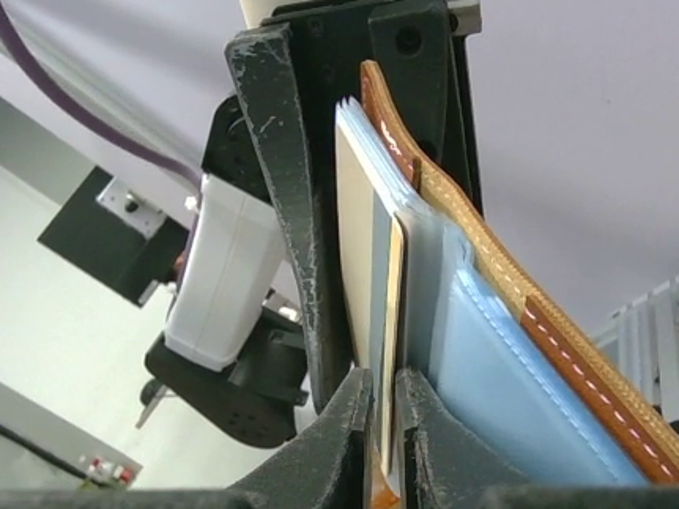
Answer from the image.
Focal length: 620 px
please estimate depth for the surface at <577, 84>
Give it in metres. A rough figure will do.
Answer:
I'd estimate 0.58 m.
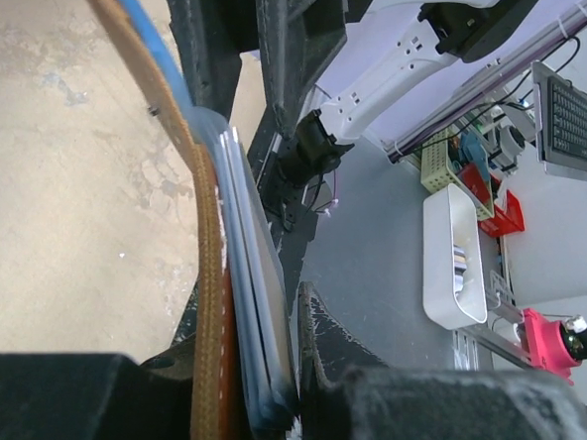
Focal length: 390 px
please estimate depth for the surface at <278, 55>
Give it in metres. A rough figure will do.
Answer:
I'd estimate 0.11 m.
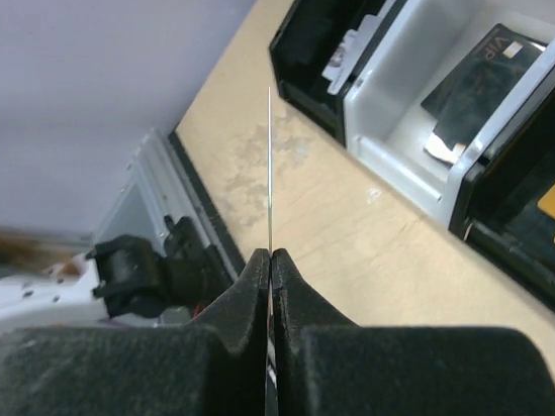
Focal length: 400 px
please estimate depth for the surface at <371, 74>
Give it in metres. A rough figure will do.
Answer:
I'd estimate 0.32 m.
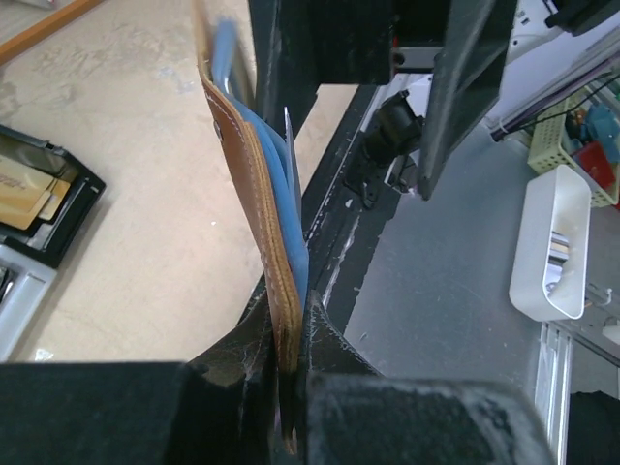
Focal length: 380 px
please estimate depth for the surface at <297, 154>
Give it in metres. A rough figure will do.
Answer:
I'd estimate 0.64 m.
